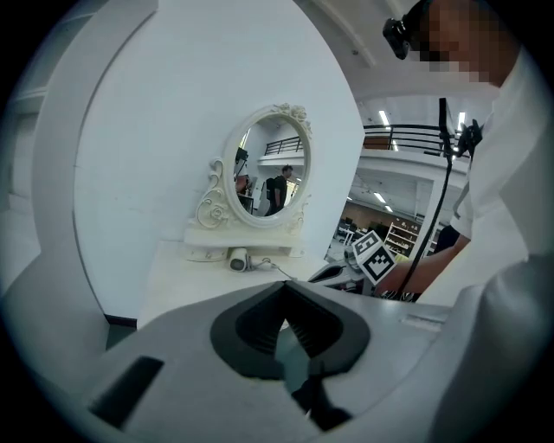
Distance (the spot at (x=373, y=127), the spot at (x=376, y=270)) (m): 3.990
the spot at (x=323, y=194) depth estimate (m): 0.974
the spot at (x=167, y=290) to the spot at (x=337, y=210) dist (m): 1.294
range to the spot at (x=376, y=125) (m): 2.402
